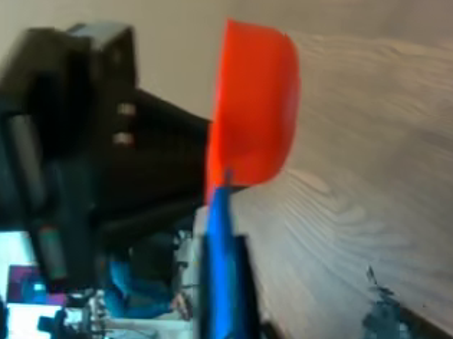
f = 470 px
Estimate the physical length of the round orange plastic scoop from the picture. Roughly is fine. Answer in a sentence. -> It's about 5 cm long.
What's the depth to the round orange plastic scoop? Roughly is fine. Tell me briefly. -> Maybe 15 cm.
